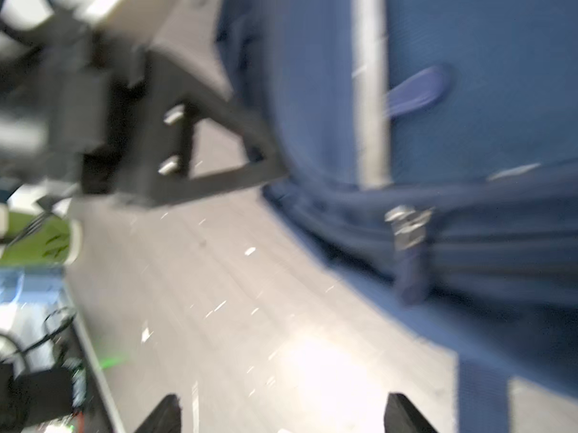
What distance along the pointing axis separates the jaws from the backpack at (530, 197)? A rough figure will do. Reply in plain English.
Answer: In the gripper's forward direction, the gap from the tips to the backpack measures 1 inch.
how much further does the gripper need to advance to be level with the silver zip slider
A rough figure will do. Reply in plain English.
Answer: In the pointing direction, the distance still to close between the jaws and the silver zip slider is 2 inches.
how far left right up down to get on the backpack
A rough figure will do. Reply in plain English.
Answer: Depth aside, aligning with the backpack needs a move of 3 inches right and 2 inches up.
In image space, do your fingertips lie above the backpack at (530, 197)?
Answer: No.
